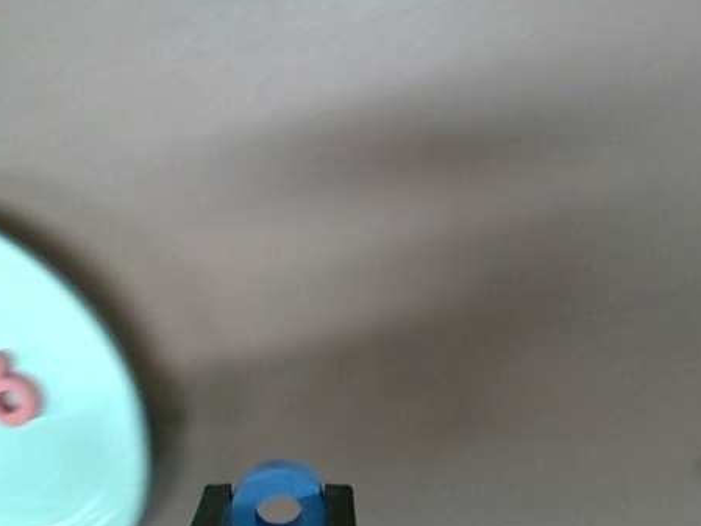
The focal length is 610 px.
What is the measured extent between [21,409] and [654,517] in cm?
28.1

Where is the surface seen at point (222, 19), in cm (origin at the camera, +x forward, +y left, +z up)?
(21.4, 4.5, 8.6)

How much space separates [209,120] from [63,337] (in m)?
0.110

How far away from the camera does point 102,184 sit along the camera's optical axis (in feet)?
0.765

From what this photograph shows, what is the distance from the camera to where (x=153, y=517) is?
10.94 inches

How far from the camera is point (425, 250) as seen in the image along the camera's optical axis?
0.235 m

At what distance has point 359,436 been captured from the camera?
26.0cm

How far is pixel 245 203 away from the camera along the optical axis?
0.233 metres

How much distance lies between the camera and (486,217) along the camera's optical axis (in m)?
0.230

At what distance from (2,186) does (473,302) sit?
0.635 ft

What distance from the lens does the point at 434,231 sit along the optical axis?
23.3cm

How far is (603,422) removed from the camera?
252 mm

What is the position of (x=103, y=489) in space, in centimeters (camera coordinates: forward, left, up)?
(26.1, 11.1, -10.2)

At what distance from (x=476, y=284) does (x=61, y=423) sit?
0.190 meters

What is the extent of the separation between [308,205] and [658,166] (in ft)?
0.414

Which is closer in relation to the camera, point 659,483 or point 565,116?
point 565,116

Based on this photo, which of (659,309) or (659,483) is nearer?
(659,309)

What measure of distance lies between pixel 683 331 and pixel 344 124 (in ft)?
0.501

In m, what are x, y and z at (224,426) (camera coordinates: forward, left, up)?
(0.261, 0.056, -0.072)

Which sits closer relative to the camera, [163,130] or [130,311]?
[163,130]

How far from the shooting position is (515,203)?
228mm
